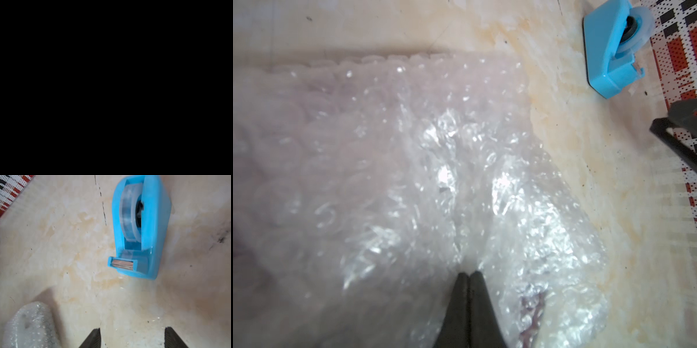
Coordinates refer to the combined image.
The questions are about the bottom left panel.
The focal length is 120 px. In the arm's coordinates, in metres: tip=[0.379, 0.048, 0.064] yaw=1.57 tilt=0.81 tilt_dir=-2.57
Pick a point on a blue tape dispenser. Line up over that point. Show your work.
Blue tape dispenser: at (141, 227)
Going straight down, the gripper lands at: (152, 325)
Error right in the image ≈ 0.006 m (measured parallel to the ground, though from here the point appears left of the landing spot)
Error up in the image ≈ 0.097 m
Image right, in the arm's axes = (cos(yaw), sin(yaw)) = (cos(1.57), sin(1.57)) = (0.001, 1.000)
Image up, in the arm's axes = (-sin(yaw), cos(yaw)) = (-1.000, 0.001)
Move = error right × image right + error up × image up = 0.006 × (0.001, 1.000) + 0.097 × (-1.000, 0.001) = (-0.097, 0.006) m
New position = tip + move = (0.379, 0.048) + (-0.097, 0.006) = (0.282, 0.054) m
Length of the move = √((-0.097)² + 0.006²) = 0.097 m
Lined up before moving (within 0.02 m)? 0.097 ≥ 0.02, so no
